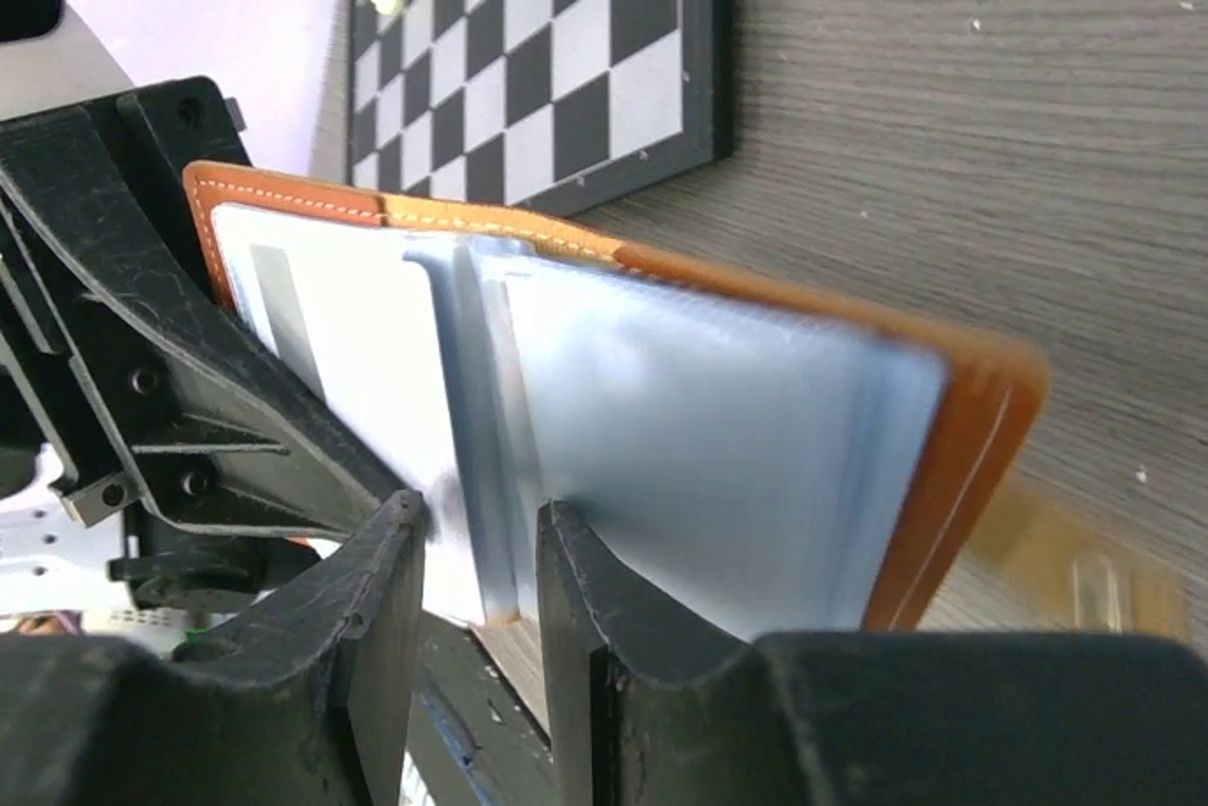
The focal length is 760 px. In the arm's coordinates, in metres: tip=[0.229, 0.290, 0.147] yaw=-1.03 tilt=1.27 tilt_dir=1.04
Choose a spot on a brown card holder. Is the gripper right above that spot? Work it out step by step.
Brown card holder: at (999, 367)
Spot straight below the gripper: (865, 509)
Offset right in the image ≈ 0.087 m
Offset up in the image ≈ 0.017 m
Image right, in the arm's axes = (cos(yaw), sin(yaw)) = (cos(-1.03), sin(-1.03)) = (0.515, -0.857)
Image up, in the arm's axes = (-sin(yaw), cos(yaw)) = (0.857, 0.515)
Move = offset right × image right + offset up × image up = 0.087 × (0.515, -0.857) + 0.017 × (0.857, 0.515) = (0.059, -0.066) m
Goal = tip + move = (0.229, 0.290) + (0.059, -0.066) = (0.288, 0.224) m
Distance to move = √(0.059² + (-0.066)²) = 0.089 m
Lined up (within 0.02 m)? 0.089 ≥ 0.02, so no
